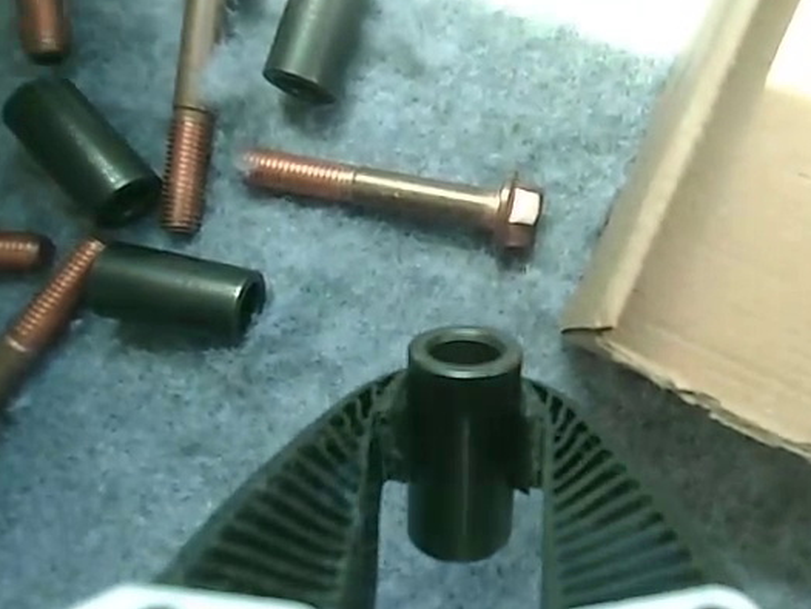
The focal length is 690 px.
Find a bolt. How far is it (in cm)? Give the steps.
Location: (392, 188)
Endpoints: (251, 150), (537, 221)
Size in the image = √((537 - 251)² + (221 - 150)²) = 295 px
Actual size ≈ 7.3 cm
Distance from the camera = focal length × actual size / size in the image = 690 × 7.3 / 295 = 17.1 cm
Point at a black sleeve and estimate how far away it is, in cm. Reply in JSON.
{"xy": [461, 458], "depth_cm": 10.6}
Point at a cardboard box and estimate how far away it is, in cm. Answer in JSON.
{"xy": [791, 293], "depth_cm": 17.3}
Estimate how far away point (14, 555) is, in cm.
16.2
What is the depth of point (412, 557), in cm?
16.4
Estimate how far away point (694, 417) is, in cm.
17.0
